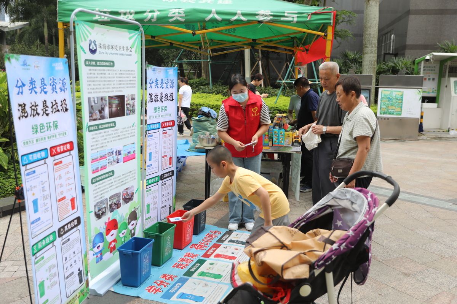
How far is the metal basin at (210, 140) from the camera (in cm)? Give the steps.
Edges: (198, 139), (220, 140)
True size ≈ 31.9 cm
Apparent size = √((220 - 198)² + (140 - 139)²) = 22 px
Focal length ≈ 350 px
Distance = focal length × true size / apparent size = 350 × 31.9 / 22 = 507.5 cm
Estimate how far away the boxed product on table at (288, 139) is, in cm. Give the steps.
Edges: (288, 131), (288, 146)
True size ≈ 21.9 cm
Apparent size = 146 - 131 = 15 px
Distance = focal length × true size / apparent size = 350 × 21.9 / 15 = 511.0 cm
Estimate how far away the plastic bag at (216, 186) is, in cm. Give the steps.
Edges: (221, 178), (210, 196)
True size ≈ 31.9 cm
Apparent size = √((221 - 210)² + (196 - 178)²) = 21 px
Distance = focal length × true size / apparent size = 350 × 31.9 / 21 = 531.7 cm
